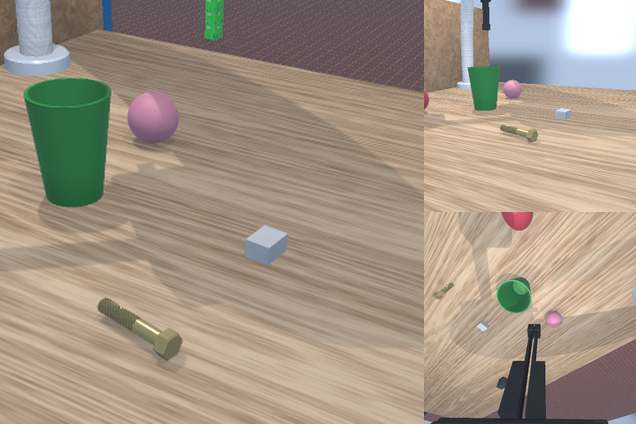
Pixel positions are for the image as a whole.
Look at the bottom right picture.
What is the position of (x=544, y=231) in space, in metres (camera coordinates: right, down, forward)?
(0.039, -0.216, 0.260)

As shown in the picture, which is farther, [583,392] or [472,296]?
[583,392]

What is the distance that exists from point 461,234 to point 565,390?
2.704 metres

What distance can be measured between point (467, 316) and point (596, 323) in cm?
48.1

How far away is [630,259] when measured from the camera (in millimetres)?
265

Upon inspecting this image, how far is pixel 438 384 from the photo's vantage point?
2.152ft

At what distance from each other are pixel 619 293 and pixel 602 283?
0.076 metres

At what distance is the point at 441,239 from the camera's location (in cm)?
29.6

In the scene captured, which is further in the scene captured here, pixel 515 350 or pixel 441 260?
pixel 515 350

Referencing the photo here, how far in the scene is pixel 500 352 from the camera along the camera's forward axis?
19.34 inches

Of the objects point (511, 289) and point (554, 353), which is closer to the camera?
point (511, 289)

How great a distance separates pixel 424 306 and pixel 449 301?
0.290 feet

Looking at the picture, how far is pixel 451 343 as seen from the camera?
1.589 feet

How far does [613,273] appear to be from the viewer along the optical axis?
11.28 inches

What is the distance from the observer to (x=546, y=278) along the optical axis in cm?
31.6

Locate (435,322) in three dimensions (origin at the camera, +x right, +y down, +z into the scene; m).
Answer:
(-0.339, 0.015, 0.432)

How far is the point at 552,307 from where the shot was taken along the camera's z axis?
0.361 meters
